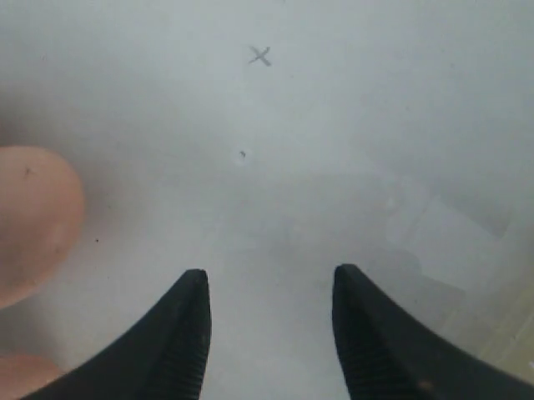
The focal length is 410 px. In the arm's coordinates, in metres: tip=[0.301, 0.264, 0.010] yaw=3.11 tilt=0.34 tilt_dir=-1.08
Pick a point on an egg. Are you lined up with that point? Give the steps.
Egg: at (33, 220)
Going straight down, the gripper lands at: (281, 275)
Error right in the image ≈ -0.079 m
Error up in the image ≈ 0.019 m
Image right, in the arm's axes = (cos(yaw), sin(yaw)) = (cos(3.11), sin(3.11)) = (-1.000, 0.032)
Image up, in the arm's axes = (-sin(yaw), cos(yaw)) = (-0.032, -1.000)
Move = error right × image right + error up × image up = -0.079 × (-1.000, 0.032) + 0.019 × (-0.032, -1.000) = (0.078, -0.022) m
Target = tip + move = (0.301, 0.264) + (0.078, -0.022) = (0.379, 0.242) m
Distance to move = √(0.078² + (-0.022)²) = 0.081 m
Lined up (within 0.02 m)? 0.081 ≥ 0.02, so no
